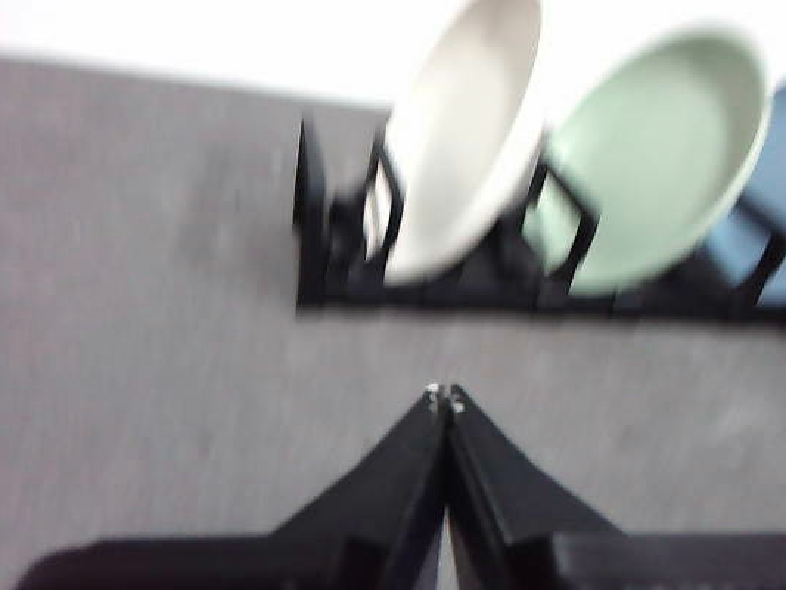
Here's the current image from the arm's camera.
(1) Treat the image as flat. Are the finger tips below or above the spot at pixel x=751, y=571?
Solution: above
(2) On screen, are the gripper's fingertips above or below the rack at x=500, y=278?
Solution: below
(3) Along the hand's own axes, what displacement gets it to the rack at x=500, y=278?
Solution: right 4.1 cm, down 10.4 cm, forward 34.3 cm
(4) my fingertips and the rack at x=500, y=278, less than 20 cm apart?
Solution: no
